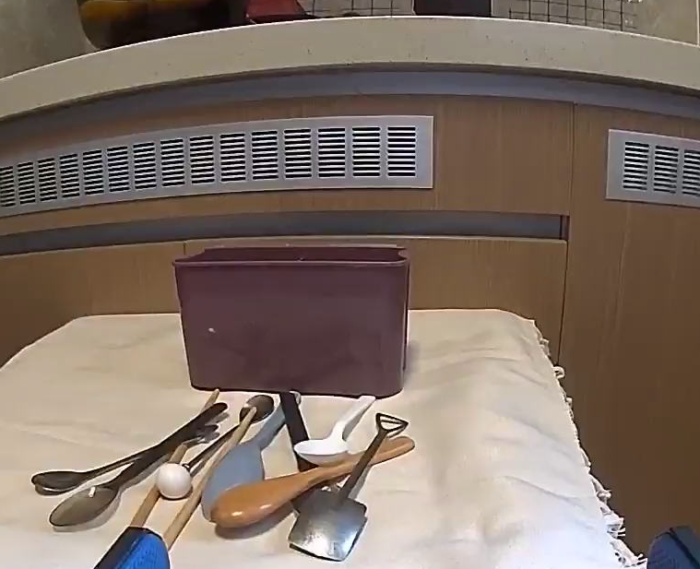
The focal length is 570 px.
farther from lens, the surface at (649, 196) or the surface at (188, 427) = surface at (649, 196)
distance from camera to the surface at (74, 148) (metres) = 0.644
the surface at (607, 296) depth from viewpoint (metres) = 0.605
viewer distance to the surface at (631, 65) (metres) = 0.517
